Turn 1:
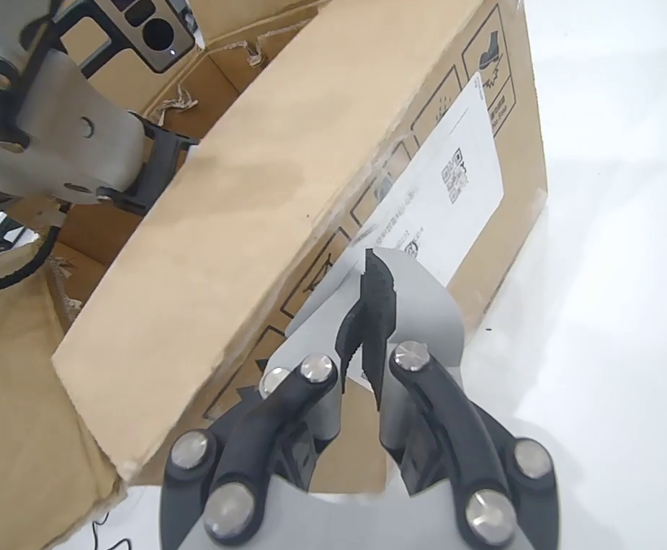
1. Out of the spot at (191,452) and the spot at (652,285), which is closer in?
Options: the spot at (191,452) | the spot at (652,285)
the spot at (191,452)
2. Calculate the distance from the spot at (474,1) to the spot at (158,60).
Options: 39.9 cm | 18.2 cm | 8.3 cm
18.2 cm
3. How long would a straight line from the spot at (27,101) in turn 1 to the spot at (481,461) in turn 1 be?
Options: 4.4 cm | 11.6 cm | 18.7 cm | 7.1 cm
18.7 cm
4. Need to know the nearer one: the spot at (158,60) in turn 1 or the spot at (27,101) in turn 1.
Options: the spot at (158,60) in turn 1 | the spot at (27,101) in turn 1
the spot at (27,101) in turn 1
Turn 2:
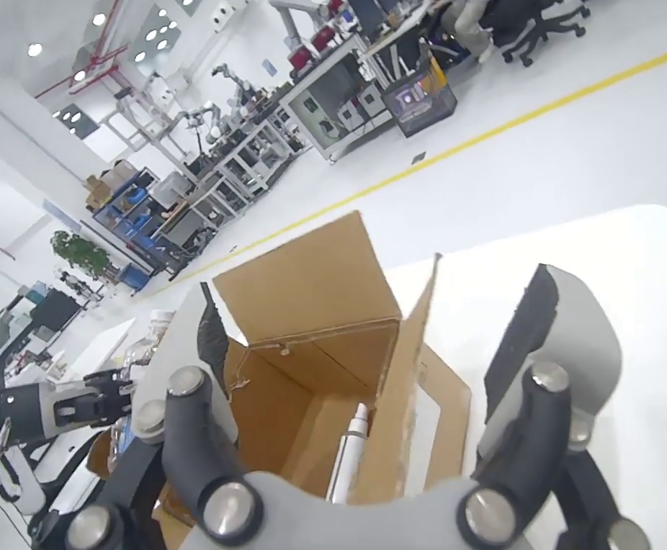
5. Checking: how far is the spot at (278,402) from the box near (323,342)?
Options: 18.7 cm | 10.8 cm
18.7 cm
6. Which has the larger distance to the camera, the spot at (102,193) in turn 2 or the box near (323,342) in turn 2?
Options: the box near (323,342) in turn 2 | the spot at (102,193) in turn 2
the spot at (102,193) in turn 2
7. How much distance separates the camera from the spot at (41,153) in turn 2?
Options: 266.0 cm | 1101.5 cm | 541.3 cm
541.3 cm
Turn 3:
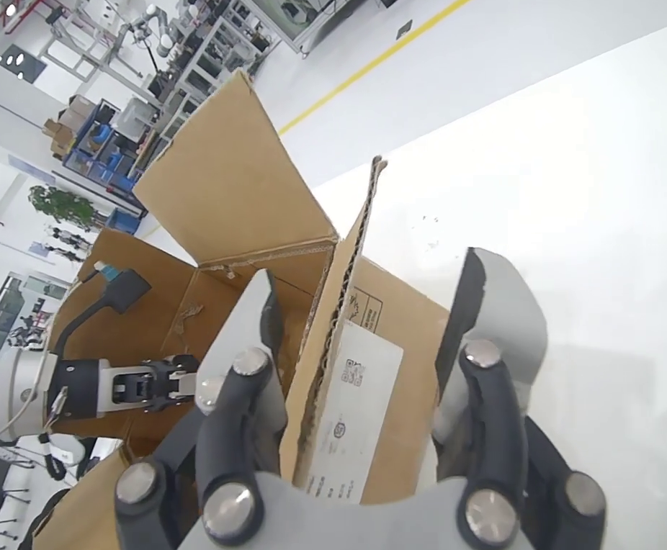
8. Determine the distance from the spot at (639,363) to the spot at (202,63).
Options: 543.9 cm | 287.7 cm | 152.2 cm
543.9 cm
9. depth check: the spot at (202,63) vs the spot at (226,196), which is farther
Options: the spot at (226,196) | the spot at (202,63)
the spot at (202,63)
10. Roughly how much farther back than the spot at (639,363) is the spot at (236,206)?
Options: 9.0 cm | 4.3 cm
9.0 cm
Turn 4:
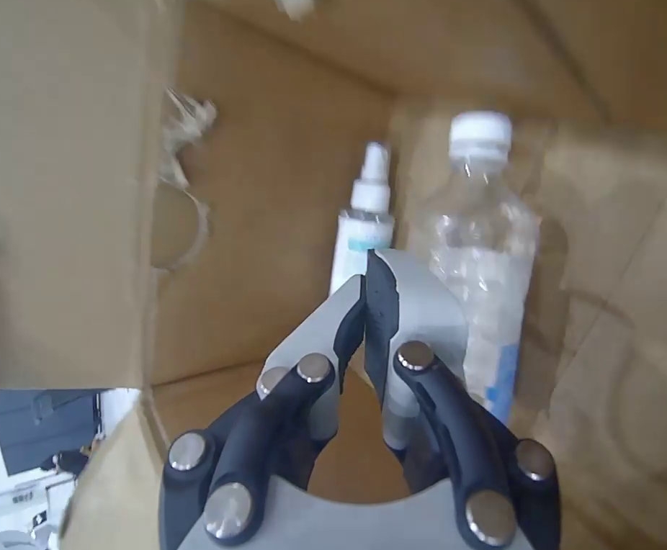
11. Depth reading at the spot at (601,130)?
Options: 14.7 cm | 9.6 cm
14.7 cm
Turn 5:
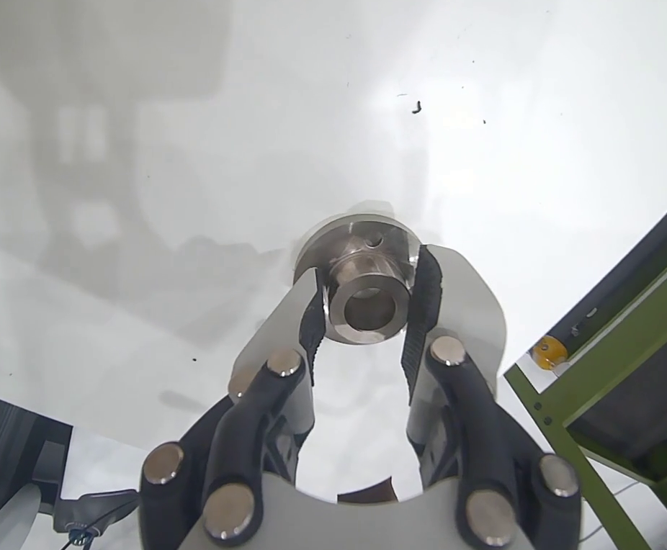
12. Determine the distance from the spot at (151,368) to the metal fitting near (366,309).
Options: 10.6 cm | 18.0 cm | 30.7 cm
10.6 cm
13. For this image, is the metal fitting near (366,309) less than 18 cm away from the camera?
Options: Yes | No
Yes
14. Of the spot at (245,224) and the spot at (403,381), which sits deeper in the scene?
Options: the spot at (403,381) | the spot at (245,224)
the spot at (403,381)
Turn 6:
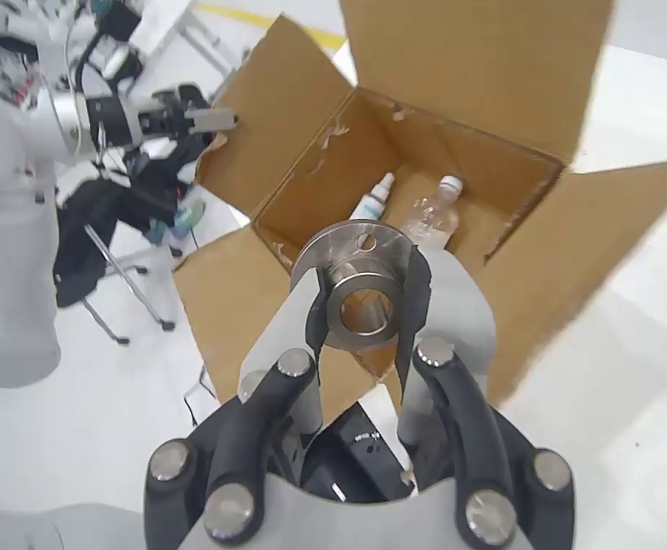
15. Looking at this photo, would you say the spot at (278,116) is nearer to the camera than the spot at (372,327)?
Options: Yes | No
No
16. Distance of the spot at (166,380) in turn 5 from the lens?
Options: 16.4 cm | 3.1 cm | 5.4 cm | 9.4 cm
16.4 cm
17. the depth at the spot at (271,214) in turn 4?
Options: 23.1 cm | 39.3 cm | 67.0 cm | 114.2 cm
23.1 cm
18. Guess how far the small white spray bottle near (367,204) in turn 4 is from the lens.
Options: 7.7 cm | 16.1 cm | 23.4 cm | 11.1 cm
23.4 cm
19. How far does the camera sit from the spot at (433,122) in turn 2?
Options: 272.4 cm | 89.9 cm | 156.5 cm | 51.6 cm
272.4 cm
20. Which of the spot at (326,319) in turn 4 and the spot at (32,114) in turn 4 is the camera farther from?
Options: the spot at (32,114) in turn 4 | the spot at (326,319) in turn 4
the spot at (32,114) in turn 4
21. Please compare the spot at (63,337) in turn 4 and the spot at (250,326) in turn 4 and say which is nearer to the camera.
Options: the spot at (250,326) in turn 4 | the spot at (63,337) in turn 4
the spot at (63,337) in turn 4
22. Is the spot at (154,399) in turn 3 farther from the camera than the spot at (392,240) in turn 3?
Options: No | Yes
No
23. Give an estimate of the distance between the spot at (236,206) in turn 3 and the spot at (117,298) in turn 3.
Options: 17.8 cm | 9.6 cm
17.8 cm
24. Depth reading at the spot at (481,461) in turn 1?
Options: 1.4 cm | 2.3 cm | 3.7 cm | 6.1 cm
6.1 cm
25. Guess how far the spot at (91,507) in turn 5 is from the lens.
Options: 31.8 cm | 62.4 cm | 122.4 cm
62.4 cm
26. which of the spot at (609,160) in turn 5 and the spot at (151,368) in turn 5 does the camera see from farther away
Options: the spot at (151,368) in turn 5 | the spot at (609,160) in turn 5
the spot at (151,368) in turn 5
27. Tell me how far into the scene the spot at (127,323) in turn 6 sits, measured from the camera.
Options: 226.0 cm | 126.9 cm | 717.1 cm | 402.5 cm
226.0 cm
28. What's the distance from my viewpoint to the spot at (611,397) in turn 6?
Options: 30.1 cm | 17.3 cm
30.1 cm
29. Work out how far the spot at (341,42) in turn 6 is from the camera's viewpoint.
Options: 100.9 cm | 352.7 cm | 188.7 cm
188.7 cm
